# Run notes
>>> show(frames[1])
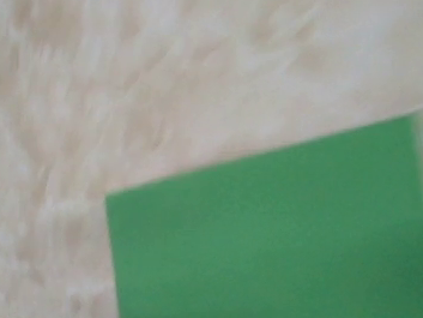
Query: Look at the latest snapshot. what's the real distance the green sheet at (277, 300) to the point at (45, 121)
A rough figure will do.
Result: 23 cm.
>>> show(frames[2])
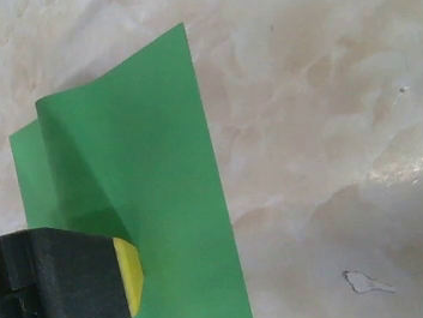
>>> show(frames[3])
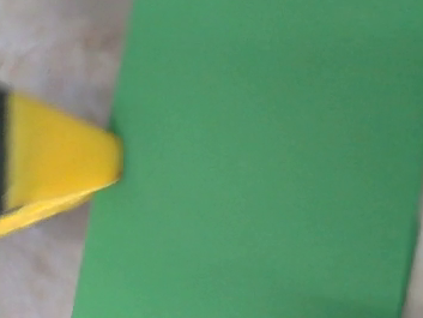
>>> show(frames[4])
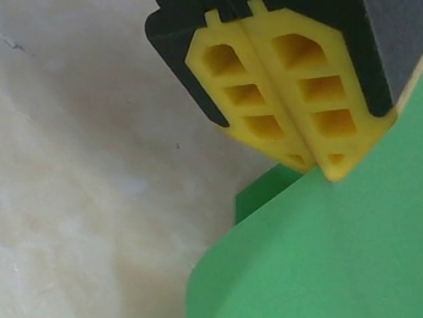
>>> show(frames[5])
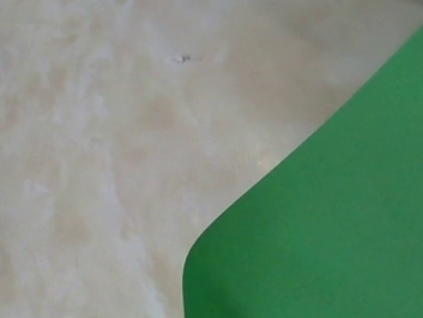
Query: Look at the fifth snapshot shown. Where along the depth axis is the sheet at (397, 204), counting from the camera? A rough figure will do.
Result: 12 cm.
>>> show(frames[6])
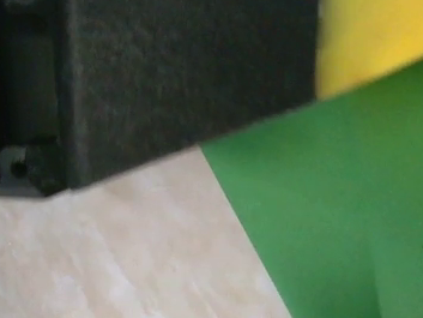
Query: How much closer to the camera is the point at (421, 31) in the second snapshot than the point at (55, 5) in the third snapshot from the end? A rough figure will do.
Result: 6 cm.
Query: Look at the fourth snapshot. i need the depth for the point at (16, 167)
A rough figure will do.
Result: 15 cm.
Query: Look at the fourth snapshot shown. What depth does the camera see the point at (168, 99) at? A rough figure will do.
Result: 19 cm.
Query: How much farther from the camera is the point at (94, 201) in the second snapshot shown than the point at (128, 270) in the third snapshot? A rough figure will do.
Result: 9 cm.
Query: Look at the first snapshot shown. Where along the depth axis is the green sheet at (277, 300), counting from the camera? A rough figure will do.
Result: 21 cm.
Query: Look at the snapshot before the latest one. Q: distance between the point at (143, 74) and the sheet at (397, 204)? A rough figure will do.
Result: 11 cm.
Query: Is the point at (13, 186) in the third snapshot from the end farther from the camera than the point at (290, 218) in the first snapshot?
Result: No.
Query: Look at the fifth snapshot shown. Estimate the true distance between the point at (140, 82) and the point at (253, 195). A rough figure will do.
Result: 7 cm.
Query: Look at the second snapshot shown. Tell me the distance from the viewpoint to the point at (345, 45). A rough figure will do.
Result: 15 cm.
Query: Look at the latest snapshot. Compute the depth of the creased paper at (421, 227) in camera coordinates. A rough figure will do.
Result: 9 cm.
